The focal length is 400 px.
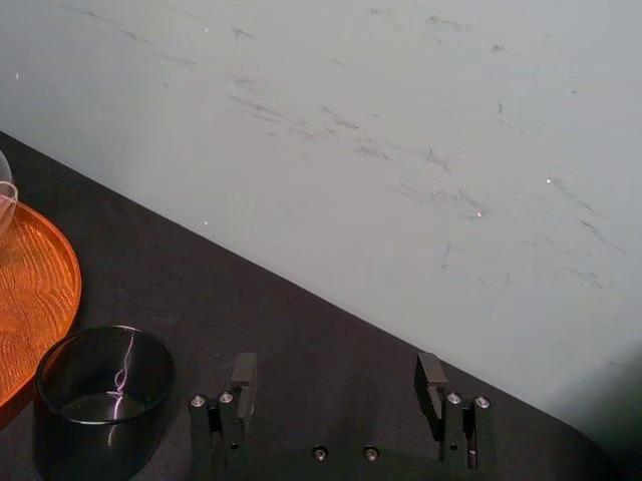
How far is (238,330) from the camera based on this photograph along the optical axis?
13.65 inches

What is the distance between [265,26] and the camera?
0.356m

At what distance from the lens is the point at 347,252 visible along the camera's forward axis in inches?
16.00

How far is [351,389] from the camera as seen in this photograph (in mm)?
332

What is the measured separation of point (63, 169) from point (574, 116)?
54.2 cm

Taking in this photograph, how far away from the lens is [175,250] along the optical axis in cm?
41.7

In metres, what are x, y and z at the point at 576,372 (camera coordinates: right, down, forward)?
(0.242, 0.120, 0.374)

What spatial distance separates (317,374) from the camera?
33.4 cm

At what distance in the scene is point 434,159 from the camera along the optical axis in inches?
13.75

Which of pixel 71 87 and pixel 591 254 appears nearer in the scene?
pixel 591 254

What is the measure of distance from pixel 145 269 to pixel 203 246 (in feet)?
0.261

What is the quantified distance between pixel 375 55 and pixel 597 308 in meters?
0.296

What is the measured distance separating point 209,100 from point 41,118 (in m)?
0.242

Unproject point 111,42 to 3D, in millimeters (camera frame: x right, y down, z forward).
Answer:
(-222, -215, 411)

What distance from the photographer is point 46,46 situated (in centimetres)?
43.9

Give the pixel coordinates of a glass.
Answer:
(101, 395)

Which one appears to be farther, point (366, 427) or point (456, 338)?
point (456, 338)

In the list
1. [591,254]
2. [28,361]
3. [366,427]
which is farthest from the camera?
[591,254]
